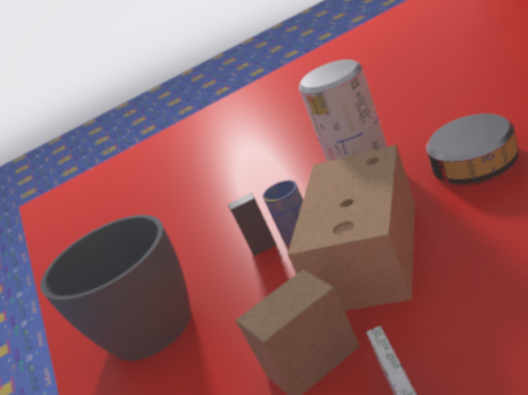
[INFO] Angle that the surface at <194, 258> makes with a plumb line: 90°
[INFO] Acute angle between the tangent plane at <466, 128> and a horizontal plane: 0°
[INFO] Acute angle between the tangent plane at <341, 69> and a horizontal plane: 0°
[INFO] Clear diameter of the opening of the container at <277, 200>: 0.03 m
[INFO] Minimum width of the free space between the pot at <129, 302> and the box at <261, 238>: 0.07 m
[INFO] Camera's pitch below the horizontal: 26°
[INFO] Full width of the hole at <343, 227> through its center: 0.02 m
